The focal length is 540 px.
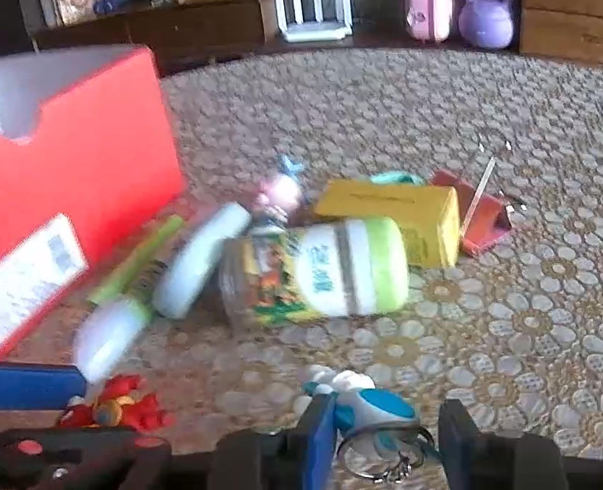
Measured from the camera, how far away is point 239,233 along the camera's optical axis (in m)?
0.277

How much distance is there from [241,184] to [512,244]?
0.189 meters

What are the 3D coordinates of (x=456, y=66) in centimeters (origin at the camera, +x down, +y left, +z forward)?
(-18.5, -15.3, 51.5)

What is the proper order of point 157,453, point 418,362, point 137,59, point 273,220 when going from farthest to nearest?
point 137,59
point 273,220
point 418,362
point 157,453

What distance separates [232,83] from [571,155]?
1.144ft

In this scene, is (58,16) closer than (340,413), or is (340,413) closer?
(340,413)

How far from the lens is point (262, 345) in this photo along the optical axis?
9.88 inches

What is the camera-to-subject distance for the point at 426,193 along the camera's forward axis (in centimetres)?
26.5

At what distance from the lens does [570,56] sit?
1.385 meters

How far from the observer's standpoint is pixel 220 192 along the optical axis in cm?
37.1

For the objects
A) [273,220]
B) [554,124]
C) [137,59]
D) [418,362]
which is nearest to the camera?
[418,362]

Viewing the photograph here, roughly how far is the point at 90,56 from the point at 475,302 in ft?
1.015

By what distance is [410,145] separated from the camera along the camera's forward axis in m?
0.388

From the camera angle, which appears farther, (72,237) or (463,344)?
(72,237)

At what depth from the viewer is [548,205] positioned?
0.308m

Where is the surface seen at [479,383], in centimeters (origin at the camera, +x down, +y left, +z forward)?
(5.8, -7.4, 21.4)

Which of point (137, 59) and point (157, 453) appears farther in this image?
point (137, 59)

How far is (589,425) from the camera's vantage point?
0.185 metres

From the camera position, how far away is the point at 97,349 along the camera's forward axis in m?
0.243

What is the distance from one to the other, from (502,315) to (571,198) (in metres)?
0.118

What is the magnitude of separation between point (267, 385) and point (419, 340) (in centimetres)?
7.2

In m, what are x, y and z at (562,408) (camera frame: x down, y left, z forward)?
(0.067, -0.105, 0.195)

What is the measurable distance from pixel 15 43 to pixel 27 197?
241.4 centimetres
